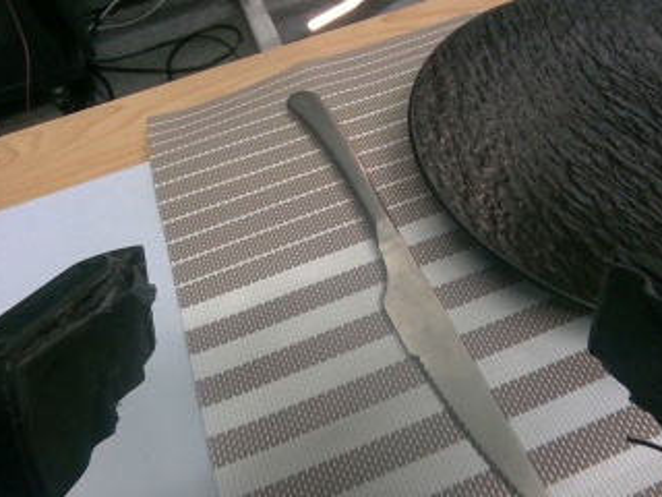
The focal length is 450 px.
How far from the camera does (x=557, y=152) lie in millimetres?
209

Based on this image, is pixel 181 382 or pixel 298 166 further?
pixel 298 166

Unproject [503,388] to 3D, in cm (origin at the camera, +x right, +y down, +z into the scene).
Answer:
(6.2, 5.0, 16.2)

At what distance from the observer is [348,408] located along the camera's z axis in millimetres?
164

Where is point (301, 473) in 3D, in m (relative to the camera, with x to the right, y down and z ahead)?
(-0.010, 0.077, 0.154)

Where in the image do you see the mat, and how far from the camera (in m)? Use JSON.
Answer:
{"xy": [292, 342], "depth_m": 0.180}

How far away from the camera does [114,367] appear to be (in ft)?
0.249

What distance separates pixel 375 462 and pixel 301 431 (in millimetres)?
28

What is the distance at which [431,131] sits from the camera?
0.679 feet

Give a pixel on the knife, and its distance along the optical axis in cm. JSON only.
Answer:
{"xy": [412, 311], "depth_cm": 18.0}

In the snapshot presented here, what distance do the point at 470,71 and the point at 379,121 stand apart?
0.053 metres

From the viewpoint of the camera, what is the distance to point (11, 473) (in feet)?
0.196

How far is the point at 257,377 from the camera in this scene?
0.570 ft

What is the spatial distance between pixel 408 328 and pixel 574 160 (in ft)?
0.365

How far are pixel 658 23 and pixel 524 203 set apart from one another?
0.470 feet

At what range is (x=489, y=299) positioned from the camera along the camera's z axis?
182mm

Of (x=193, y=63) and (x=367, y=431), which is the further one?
(x=193, y=63)

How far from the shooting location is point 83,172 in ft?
0.905

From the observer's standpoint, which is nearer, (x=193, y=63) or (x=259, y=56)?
(x=259, y=56)
